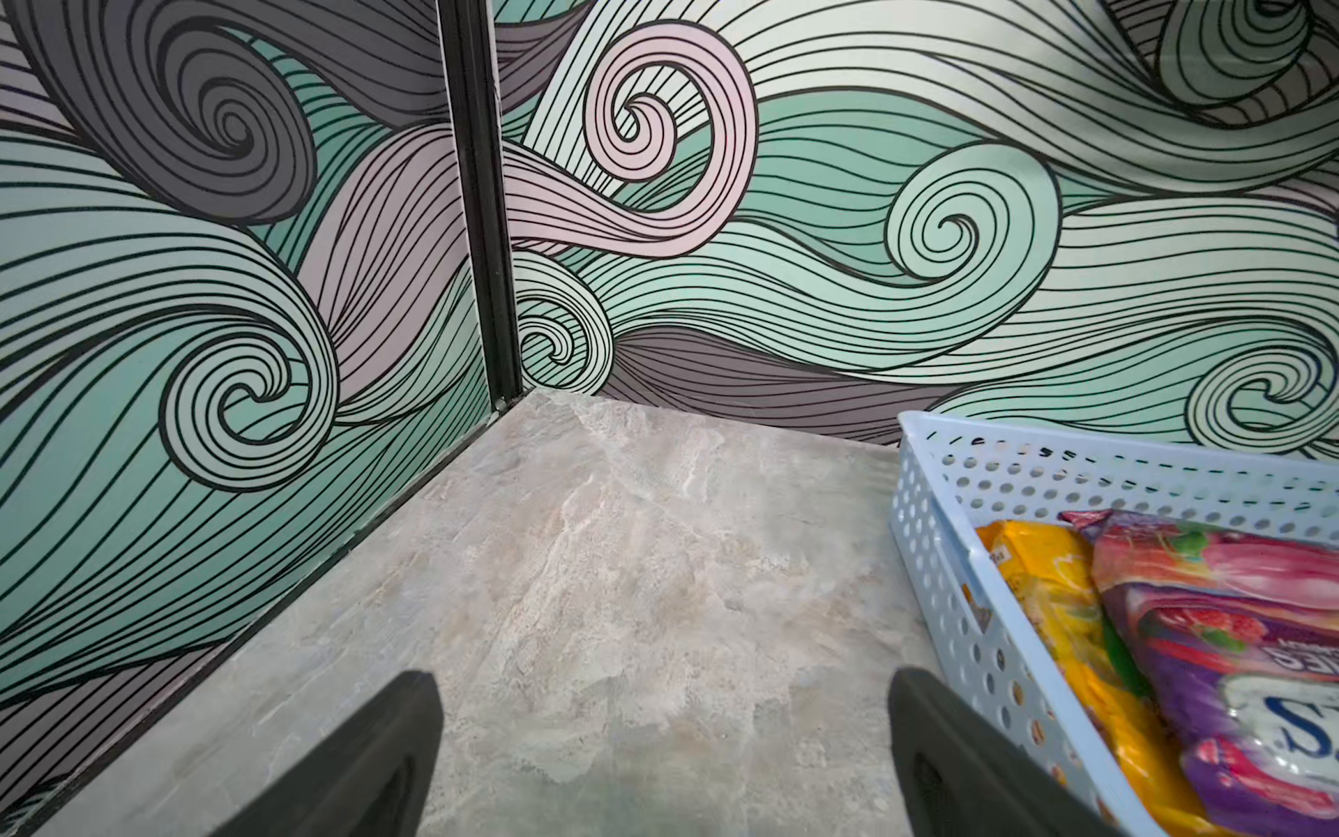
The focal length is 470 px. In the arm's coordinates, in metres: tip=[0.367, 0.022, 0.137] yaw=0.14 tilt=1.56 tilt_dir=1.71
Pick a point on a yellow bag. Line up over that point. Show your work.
Yellow bag: pixel (1050, 579)
Going straight down, the gripper lands: below the picture
Offset right in the picture ≈ 0.203 m
Offset up in the picture ≈ 0.116 m
Picture right, in the arm's axes = (cos(yaw), sin(yaw)) = (cos(0.14), sin(0.14)) = (0.990, 0.140)
Picture up, in the arm's axes = (-sin(yaw), cos(yaw)) = (-0.140, 0.990)
Move = offset right · picture right + offset up · picture up = 0.203 · (0.990, 0.140) + 0.116 · (-0.140, 0.990) = (0.185, 0.143) m
Target = tip + move = (0.367, 0.022) + (0.185, 0.143) = (0.552, 0.165) m
Length of the move = √(0.185² + 0.143²) = 0.234 m
Lined up to begin with (within 0.02 m)? 0.234 ≥ 0.02, so no
